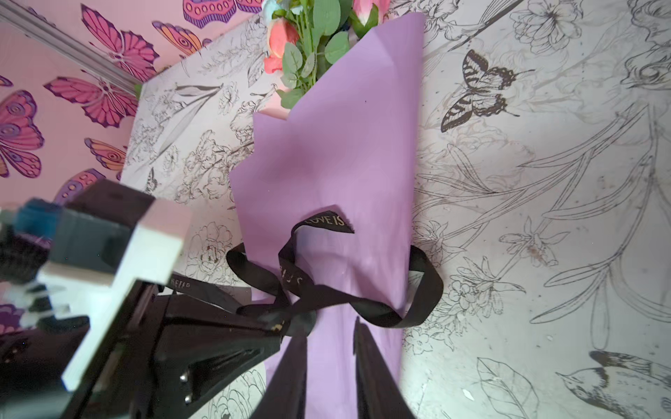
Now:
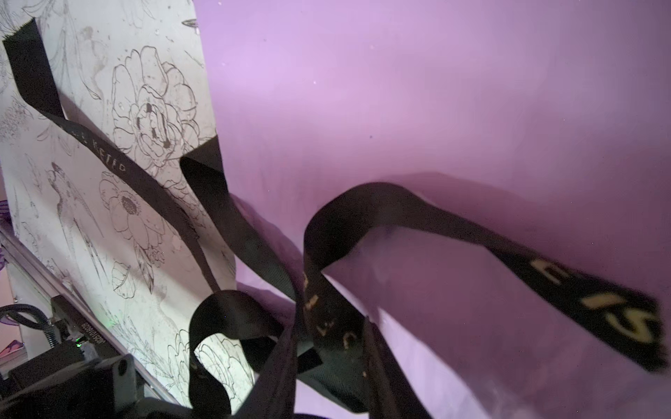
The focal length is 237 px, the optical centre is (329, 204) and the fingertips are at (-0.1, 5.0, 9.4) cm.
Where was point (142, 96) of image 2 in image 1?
[205, 243]
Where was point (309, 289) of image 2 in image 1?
[283, 268]
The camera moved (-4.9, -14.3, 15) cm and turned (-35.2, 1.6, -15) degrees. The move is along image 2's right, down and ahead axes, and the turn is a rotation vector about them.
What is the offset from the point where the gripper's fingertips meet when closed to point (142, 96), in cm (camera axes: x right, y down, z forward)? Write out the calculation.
In image 1: (205, 243)
Lens distortion: small
Without the rotation = (205, 243) rotated by (35.2, -1.6, 15) degrees = (192, 47)
Shift in x = 192 − 142 = 50 px
Pixels from centre = 192 − 329 = -137 px
Depth = (focal length × move right − pixels from centre × move ahead) / shift = (237 × (-4.9) − (-137) × 15) / 50 = (-1161.3 − (-2055)) / 50 = 893.7 / 50 = 17.9 cm
Right of the camera ≈ -14.1 cm
Down from the camera ≈ -7.7 cm
Offset = (right, down, depth) − fingertips = (-14.1, -7.7, 17.9) − (-0.1, 5.0, 9.4) = (-14.0, -12.7, 8.5) cm
Between the fingers? no
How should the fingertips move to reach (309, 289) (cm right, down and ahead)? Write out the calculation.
In image 1: (283, 268)
Lens distortion: small
Without the rotation = (283, 268) rotated by (35.2, -1.6, 15) degrees = (278, 103)
Shift in y = 103 − 289 = -186 px
Pixels from centre = 103 − 204 = -101 px
Depth = (focal length × move down − pixels from centre × move ahead) / shift = (237 × (-14.3) − (-101) × 15) / (-186) = (-3389.1 − (-1515)) / (-186) = -1874.1 / (-186) = 10.1 cm
Right of the camera ≈ -0.8 cm
Down from the camera ≈ 3.4 cm
Offset = (right, down, depth) − fingertips = (-0.8, 3.4, 10.1) − (-0.1, 5.0, 9.4) = (-0.7, -1.6, 0.7) cm
Between the fingers? maybe
